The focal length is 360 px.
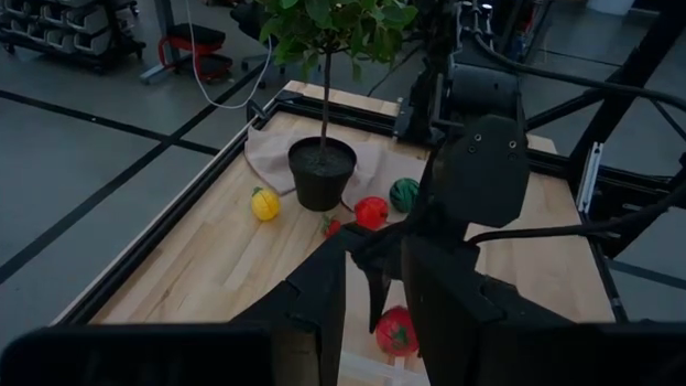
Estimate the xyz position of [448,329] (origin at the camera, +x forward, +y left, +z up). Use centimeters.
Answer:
(7.2, -2.1, -2.7)

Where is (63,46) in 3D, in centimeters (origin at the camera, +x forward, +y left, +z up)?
(255.2, 202.2, 105.4)

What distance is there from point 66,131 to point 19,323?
129.7 centimetres

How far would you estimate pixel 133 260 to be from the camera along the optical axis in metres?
0.520

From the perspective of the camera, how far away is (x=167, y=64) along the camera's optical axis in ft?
9.011

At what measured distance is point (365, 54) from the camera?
465 mm

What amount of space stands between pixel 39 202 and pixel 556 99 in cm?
373.2

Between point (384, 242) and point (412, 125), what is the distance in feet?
1.855

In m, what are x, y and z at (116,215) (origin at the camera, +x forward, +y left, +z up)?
(1.673, 1.074, -0.107)

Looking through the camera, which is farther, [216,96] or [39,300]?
[216,96]

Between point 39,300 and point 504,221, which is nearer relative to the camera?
point 504,221

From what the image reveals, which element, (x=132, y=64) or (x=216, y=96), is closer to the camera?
(x=216, y=96)

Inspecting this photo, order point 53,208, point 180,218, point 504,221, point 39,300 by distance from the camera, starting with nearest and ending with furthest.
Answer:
point 504,221 < point 180,218 < point 39,300 < point 53,208

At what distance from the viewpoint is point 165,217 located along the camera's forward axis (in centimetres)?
58.8

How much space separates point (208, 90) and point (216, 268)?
8.006 ft

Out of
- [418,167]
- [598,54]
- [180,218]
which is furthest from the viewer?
[598,54]

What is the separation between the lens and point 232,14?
2.731m

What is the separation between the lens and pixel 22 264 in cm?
143.0

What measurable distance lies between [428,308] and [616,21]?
6.969 m

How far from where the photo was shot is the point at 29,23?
2.624m

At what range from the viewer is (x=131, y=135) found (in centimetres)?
215.8

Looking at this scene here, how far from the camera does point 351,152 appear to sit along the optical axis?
0.649 meters

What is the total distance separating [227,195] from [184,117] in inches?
77.74
